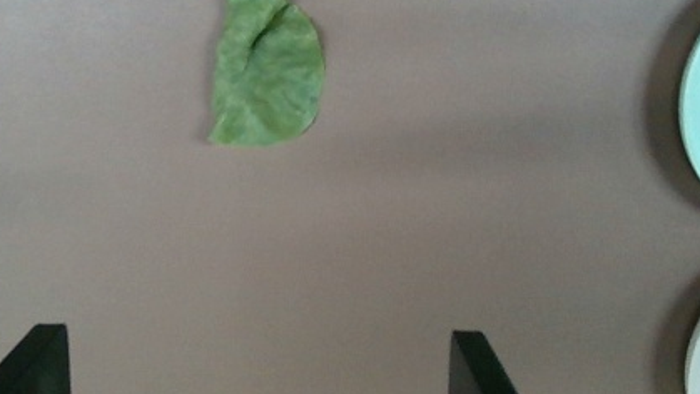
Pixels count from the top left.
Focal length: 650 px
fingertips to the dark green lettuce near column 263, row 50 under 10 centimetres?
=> no
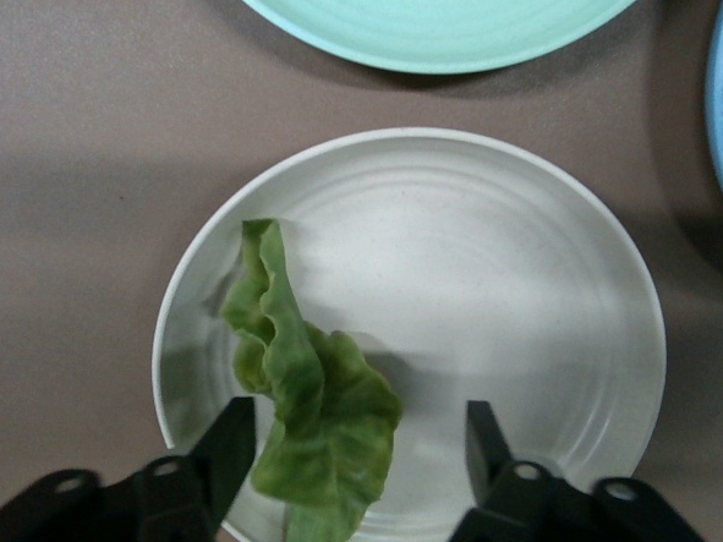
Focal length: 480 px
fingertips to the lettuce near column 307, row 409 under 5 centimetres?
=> yes
